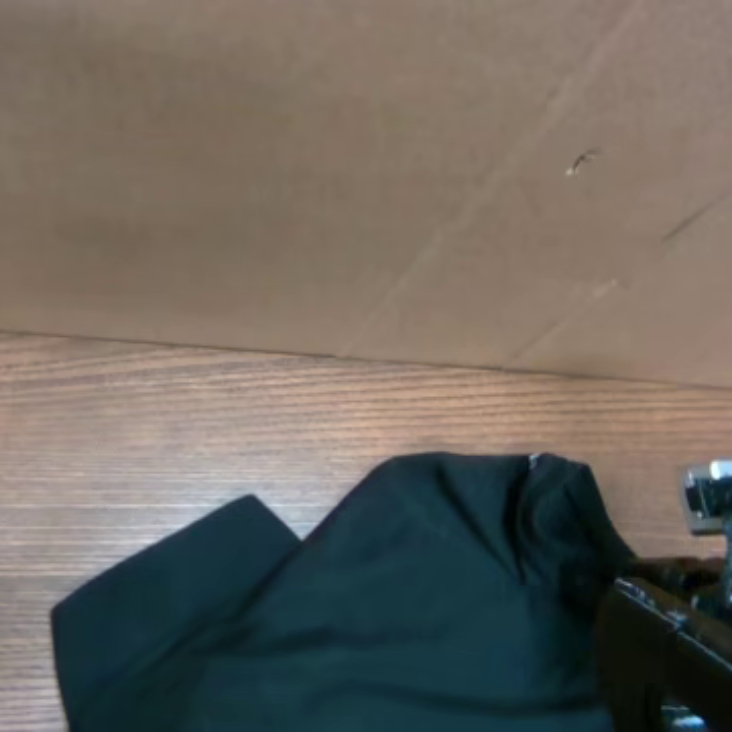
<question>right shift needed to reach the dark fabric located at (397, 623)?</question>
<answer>Yes.</answer>
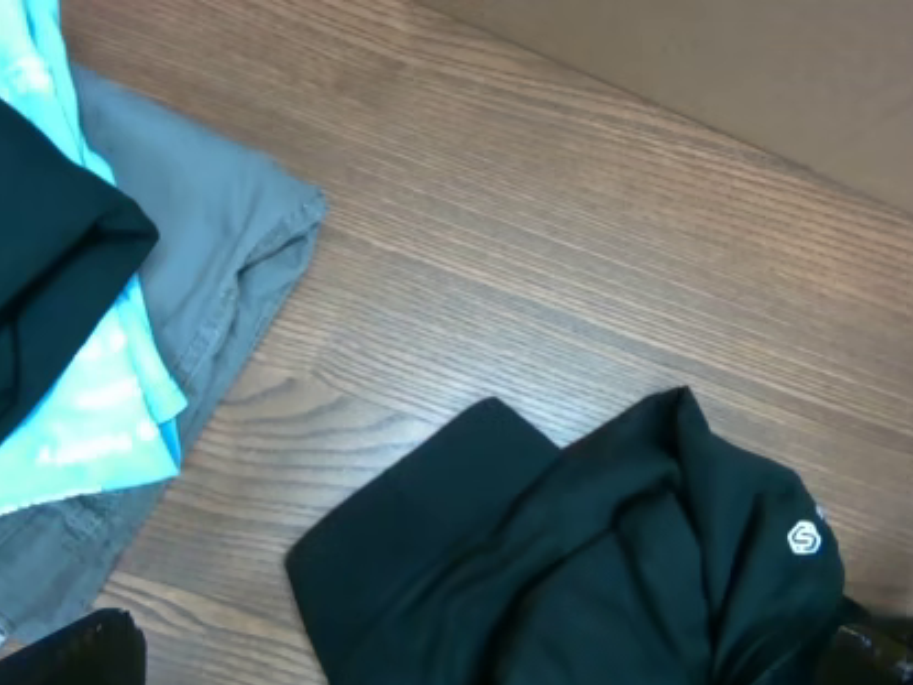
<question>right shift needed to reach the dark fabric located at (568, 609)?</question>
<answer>Yes.</answer>
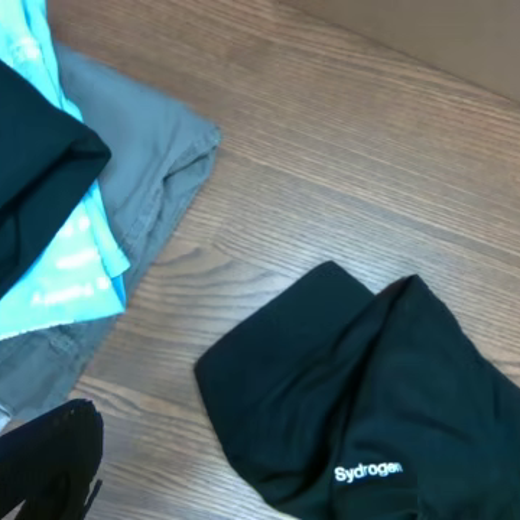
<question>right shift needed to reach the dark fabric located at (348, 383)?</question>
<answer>Yes.</answer>
